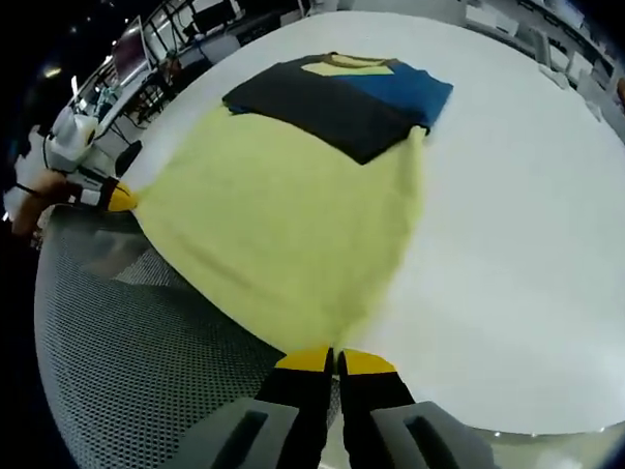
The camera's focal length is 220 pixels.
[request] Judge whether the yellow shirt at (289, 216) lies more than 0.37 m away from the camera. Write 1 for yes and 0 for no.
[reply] 0
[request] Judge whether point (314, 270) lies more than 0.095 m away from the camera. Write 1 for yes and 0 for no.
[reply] 1
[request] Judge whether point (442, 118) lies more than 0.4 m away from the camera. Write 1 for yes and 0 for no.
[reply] 0
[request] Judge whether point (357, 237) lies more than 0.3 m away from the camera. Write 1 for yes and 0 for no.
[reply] 0
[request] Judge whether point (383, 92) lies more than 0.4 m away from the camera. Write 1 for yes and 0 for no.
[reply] 0
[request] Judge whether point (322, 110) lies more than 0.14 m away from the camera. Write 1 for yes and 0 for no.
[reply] 1
